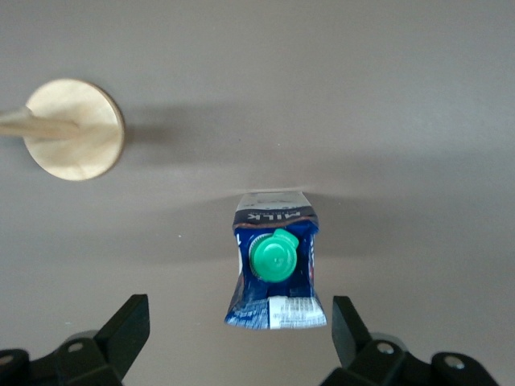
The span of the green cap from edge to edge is 3 centimeters.
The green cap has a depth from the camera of 20 centimeters.
